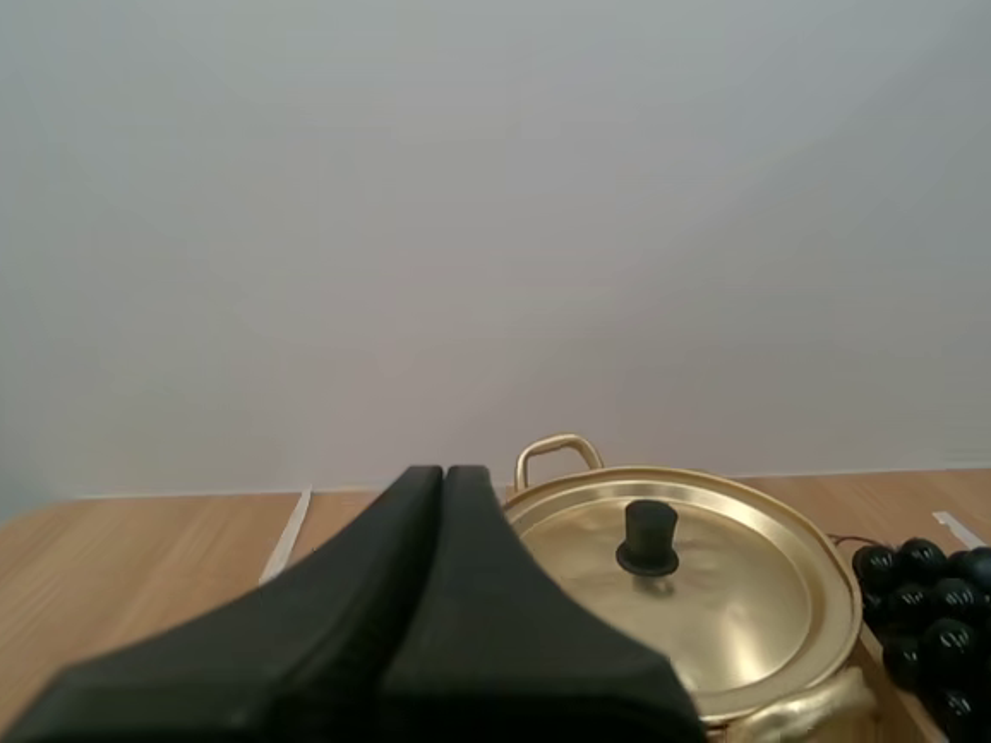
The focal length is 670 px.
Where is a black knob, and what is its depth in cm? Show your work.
Pixel: (648, 555)
Opposite edges: (647, 500), (647, 575)
Span in pixels = 575 - 500 = 75 px
Physical span ≈ 3.2 cm
Depth = focal length × physical span / span in pixels = 670 × 3.2 / 75 = 28.6 cm
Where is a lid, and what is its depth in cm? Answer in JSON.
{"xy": [698, 563], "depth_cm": 29.5}
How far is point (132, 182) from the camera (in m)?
0.43
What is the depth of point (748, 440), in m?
0.51
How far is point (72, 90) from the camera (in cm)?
41.6
